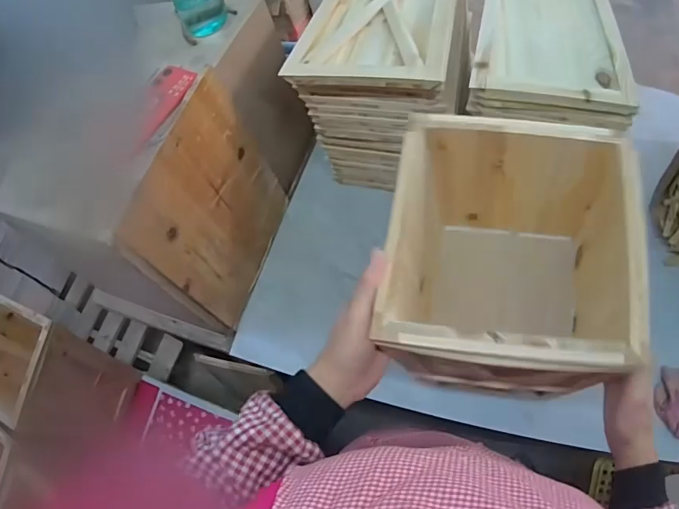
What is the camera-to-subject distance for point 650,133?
0.87m

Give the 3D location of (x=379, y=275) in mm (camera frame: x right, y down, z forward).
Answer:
(35, 19, 422)

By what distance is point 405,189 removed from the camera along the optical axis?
0.45m

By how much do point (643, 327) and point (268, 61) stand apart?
71.8 cm

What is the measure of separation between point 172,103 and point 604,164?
0.55 m

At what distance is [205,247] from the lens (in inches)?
28.89

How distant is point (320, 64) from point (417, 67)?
145 mm

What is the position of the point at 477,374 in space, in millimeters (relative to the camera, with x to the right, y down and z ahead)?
(154, 135, 517)

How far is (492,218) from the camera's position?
593 mm

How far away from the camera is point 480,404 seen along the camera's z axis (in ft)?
2.30

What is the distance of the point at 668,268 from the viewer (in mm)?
711

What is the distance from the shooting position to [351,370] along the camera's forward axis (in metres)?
0.42

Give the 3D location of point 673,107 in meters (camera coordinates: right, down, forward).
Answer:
(0.755, -0.333, 0.864)

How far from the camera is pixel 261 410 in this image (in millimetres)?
405

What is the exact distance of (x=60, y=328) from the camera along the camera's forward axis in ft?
2.88

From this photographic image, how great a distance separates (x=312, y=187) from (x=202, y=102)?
1.144 ft

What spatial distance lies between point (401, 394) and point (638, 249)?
43.4 centimetres
